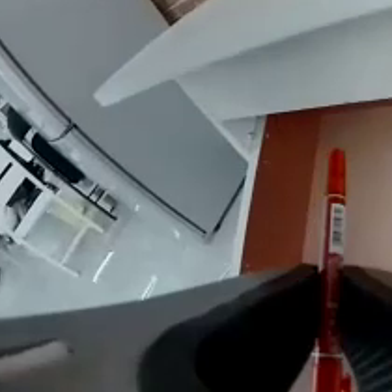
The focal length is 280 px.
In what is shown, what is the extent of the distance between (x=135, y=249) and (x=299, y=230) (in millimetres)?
1459

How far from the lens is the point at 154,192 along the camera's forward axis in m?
1.08

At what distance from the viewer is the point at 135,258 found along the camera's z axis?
5.387 feet

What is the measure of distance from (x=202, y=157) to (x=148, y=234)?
0.68 metres

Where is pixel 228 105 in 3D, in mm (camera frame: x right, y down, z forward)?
(25, -77, 239)

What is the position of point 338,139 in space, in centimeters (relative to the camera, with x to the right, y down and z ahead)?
(16.9, -6.6, 30.6)

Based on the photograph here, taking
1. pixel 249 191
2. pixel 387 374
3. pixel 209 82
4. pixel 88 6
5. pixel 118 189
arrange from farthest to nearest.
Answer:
pixel 118 189, pixel 88 6, pixel 249 191, pixel 209 82, pixel 387 374

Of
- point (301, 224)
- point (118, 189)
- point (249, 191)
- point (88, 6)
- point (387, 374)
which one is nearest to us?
point (387, 374)

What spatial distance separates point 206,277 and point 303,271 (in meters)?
1.11

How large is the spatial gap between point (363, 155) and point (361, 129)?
3.4cm

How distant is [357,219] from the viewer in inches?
10.85

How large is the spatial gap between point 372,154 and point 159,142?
87.8cm

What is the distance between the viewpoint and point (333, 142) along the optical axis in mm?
313

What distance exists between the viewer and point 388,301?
74mm

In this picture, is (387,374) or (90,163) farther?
(90,163)

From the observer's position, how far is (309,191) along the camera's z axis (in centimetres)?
32.9

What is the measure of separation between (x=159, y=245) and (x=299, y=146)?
4.249ft

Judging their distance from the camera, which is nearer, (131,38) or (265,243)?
(265,243)

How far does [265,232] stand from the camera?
0.959ft

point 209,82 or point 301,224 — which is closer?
point 209,82

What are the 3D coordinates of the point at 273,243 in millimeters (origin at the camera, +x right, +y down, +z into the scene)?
(79, 53, 300)

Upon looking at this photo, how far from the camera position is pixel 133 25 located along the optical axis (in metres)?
0.94

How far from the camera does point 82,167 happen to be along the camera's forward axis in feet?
4.08
